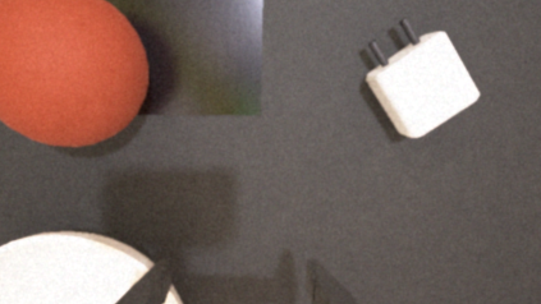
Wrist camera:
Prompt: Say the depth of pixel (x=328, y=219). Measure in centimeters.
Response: 22.5 cm

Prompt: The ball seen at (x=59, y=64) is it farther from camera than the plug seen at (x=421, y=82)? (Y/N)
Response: N

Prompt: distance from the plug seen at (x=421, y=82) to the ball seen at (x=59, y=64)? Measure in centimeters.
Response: 16.8 cm

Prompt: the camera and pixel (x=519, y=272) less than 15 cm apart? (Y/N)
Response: N

